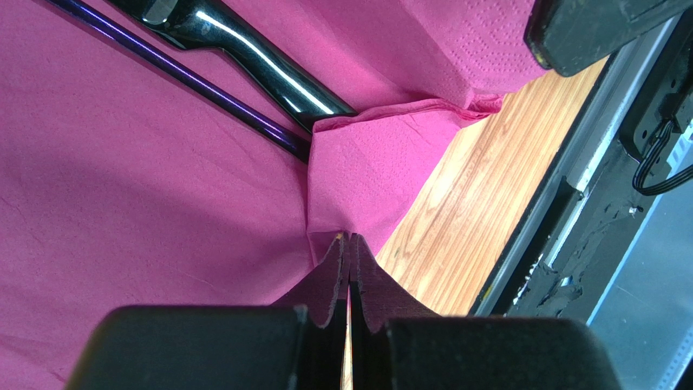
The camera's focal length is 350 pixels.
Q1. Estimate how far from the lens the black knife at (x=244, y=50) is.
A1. ~4.3 in

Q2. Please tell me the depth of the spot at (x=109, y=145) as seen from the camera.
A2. ~4.1 in

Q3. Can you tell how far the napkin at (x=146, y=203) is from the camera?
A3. ~4.4 in

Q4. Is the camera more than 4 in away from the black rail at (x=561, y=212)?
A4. Yes

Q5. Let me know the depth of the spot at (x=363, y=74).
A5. ~5.4 in

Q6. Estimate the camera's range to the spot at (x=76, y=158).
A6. ~4.0 in

